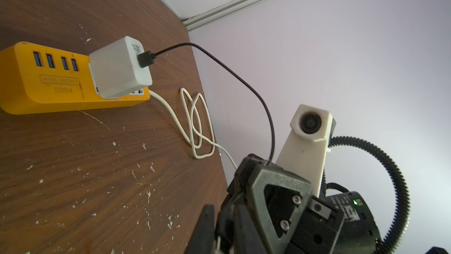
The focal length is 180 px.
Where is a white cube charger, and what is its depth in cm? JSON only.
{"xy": [120, 70], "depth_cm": 19.2}
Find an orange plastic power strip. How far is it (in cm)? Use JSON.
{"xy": [42, 83], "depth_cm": 14.9}
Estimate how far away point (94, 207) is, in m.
0.192
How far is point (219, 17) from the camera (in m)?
0.667
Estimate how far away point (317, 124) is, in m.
0.186
